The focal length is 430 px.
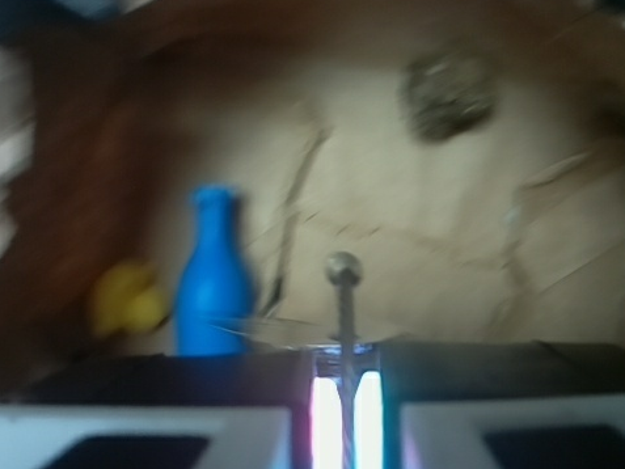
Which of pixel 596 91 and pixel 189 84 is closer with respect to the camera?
pixel 596 91

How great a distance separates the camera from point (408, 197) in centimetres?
19.4

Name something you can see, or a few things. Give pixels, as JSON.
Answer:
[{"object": "silver keys", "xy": [345, 270]}]

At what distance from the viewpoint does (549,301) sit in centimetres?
18.3

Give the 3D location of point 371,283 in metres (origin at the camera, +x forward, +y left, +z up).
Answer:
(0.197, -0.027, -0.022)

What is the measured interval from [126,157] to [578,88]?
0.209m

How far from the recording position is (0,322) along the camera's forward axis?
0.443 feet

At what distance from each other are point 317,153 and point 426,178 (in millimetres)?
51

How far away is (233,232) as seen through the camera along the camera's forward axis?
188 millimetres

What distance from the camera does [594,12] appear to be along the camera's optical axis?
0.089m

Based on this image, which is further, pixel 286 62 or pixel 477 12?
pixel 286 62

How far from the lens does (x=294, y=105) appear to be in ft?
0.647

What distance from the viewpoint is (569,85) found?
0.175 meters

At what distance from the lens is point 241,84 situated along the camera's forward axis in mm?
201

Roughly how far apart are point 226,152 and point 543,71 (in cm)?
14.5

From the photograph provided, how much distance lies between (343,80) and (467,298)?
11.3 cm

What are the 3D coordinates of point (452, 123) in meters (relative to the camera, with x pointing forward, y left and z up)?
(0.169, -0.056, 0.044)
